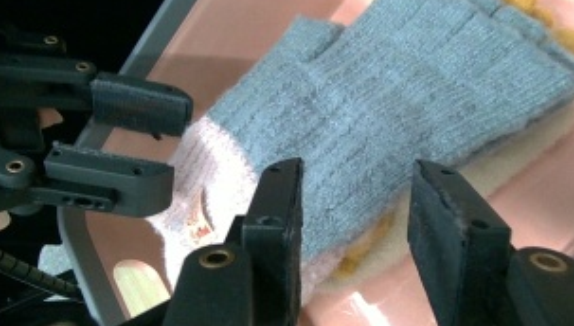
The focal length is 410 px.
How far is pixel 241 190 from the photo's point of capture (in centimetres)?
14.8

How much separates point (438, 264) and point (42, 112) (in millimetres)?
181

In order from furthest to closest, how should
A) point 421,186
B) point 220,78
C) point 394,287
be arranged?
point 220,78
point 394,287
point 421,186

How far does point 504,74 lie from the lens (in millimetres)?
126

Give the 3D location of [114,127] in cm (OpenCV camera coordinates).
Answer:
(-8.7, -1.8, 21.5)

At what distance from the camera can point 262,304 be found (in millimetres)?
76

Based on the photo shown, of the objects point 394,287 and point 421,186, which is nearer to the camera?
point 421,186

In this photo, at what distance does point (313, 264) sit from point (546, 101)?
0.283 ft

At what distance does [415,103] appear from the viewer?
136mm

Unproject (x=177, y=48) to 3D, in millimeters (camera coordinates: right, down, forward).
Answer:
(-55, -58, 212)

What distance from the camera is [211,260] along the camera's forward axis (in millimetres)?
71

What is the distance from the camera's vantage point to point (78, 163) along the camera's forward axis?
0.461 ft

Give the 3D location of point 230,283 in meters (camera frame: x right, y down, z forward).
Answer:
(-0.009, 0.018, 0.064)

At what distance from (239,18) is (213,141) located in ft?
0.285

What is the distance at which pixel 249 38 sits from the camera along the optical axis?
0.231 metres

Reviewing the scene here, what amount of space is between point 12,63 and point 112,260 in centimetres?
9.8

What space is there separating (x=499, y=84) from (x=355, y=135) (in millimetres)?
48

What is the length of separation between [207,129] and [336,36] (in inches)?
2.63

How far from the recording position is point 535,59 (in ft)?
0.406

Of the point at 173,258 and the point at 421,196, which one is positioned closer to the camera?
the point at 421,196

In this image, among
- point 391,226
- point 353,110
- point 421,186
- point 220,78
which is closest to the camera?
point 421,186

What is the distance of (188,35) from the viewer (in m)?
0.211

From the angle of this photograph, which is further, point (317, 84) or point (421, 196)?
point (317, 84)
